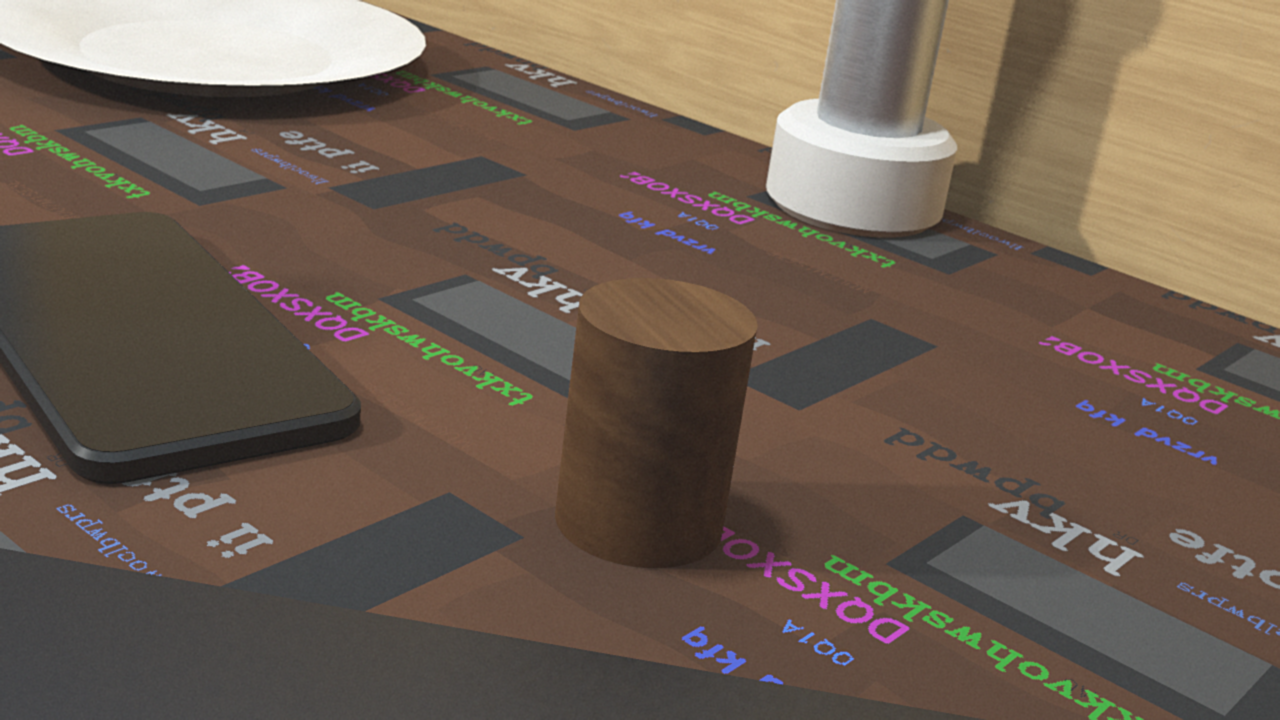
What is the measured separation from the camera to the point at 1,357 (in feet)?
1.276

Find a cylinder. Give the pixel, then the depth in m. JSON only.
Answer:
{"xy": [653, 420], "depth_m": 0.328}

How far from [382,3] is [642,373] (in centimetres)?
57.6

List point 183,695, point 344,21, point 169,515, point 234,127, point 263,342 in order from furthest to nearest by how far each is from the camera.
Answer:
point 344,21 > point 234,127 > point 263,342 > point 169,515 > point 183,695

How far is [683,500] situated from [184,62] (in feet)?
1.323

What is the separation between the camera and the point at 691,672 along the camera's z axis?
0.291 m

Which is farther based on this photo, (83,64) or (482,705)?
(83,64)

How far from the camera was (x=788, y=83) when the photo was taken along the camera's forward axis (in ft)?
2.229

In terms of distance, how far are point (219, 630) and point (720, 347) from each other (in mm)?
116

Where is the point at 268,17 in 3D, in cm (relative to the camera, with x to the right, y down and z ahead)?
(-17.6, -16.2, 72.3)

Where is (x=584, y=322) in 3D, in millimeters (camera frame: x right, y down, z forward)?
(-12, -8, 332)

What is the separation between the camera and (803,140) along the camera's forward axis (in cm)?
56.0

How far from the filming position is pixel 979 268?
0.550 metres

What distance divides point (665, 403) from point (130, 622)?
116mm

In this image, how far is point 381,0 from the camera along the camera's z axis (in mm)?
845

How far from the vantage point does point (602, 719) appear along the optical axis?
0.901 feet

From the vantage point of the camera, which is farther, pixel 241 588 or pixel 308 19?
pixel 308 19

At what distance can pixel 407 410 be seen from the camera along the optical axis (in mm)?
398
